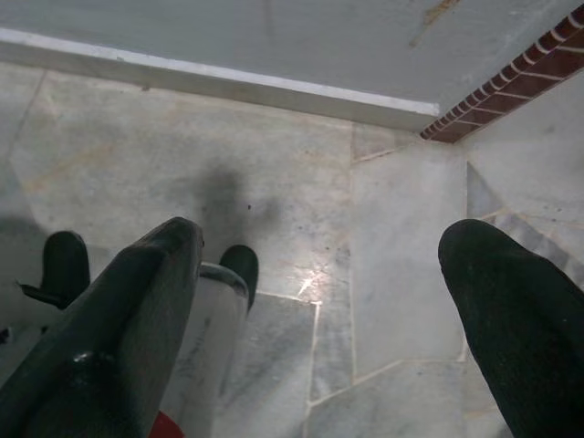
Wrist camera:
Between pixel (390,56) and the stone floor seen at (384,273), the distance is thirty-five centimetres.
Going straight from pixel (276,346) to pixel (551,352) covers sixty-one centimetres.
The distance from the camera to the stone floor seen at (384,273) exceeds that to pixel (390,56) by eighteen centimetres.
